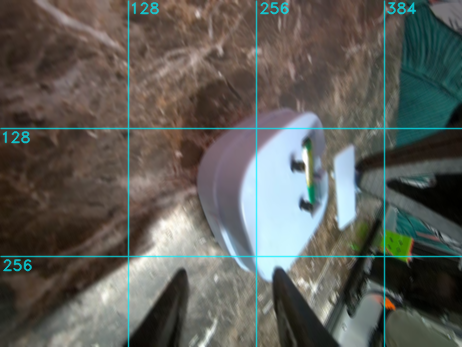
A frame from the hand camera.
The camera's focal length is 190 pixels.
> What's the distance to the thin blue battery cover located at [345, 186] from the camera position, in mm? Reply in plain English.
The depth of the thin blue battery cover located at [345, 186] is 116 mm.
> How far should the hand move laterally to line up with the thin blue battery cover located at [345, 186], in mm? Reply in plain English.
The side offset from the fingertips to the thin blue battery cover located at [345, 186] works out to 70 mm right.
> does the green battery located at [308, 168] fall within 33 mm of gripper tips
no
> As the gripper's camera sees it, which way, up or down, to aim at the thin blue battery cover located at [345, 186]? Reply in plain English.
In the gripper's camera frame, the direction toward the thin blue battery cover located at [345, 186] is up.
